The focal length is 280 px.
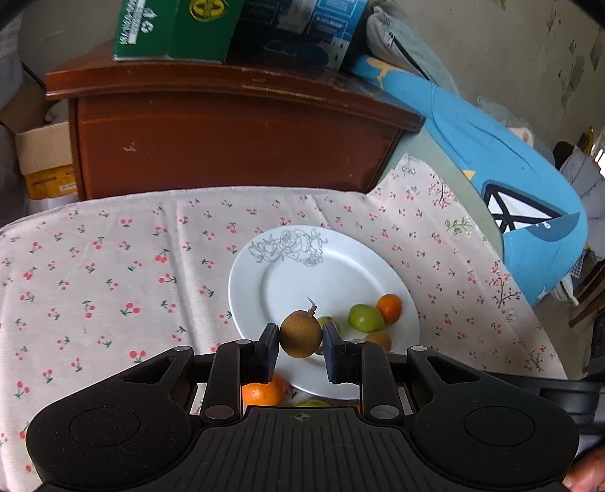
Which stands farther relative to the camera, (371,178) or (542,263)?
(371,178)

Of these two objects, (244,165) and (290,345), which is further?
(244,165)

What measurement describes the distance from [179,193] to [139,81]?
15.3cm

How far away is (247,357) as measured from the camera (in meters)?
0.104

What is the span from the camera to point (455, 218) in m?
0.346

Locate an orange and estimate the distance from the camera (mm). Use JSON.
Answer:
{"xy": [262, 391], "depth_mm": 180}

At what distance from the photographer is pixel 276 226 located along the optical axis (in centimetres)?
34.1

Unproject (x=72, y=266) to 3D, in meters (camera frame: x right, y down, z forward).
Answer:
(-0.226, 0.005, 0.209)

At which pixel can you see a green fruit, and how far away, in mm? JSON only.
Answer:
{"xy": [365, 318], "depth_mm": 256}

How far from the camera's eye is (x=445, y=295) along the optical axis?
14.21 inches

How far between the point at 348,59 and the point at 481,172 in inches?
14.90

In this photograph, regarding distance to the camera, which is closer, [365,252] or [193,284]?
[193,284]

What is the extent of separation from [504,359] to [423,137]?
1.148ft

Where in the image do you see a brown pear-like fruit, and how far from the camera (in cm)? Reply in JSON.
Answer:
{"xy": [300, 334], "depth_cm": 14.1}

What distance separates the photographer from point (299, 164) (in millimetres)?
370

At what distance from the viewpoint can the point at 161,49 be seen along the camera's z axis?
0.176 metres

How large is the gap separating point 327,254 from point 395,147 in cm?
24.6

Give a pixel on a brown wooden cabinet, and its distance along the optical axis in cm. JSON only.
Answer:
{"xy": [226, 139], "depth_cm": 29.5}

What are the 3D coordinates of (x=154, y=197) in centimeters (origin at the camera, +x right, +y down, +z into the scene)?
(-17.8, -7.7, 29.9)

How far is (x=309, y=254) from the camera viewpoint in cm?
31.8

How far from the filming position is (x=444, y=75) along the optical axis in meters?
0.391

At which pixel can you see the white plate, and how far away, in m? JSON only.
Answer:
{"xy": [295, 276], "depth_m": 0.291}
